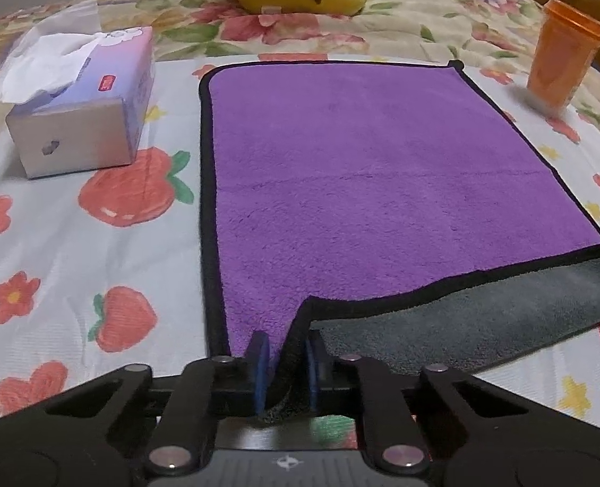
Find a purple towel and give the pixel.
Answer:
(366, 168)

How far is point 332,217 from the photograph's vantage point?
23.4 centimetres

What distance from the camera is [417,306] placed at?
0.603 feet

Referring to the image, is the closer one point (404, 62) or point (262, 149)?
point (262, 149)

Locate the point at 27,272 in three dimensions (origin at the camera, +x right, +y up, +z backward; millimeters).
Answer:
(-159, -17, -190)

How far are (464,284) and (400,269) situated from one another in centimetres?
3.7

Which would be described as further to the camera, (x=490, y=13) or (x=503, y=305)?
(x=490, y=13)

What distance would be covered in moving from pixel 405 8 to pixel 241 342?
2.399 ft

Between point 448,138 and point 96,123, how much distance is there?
271 millimetres

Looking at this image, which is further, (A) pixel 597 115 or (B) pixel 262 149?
(A) pixel 597 115

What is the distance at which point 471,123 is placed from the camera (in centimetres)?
33.1

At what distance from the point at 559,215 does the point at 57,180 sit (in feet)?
1.24

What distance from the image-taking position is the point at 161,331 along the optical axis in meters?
0.18

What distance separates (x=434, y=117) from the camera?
1.080 ft

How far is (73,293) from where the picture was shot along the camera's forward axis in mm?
186

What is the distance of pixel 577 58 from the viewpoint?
1.049 ft

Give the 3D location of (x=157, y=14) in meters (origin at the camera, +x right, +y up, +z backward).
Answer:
(-0.244, 0.401, -0.573)

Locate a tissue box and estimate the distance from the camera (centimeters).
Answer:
(84,120), 22.4 centimeters

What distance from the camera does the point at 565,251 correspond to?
234 mm
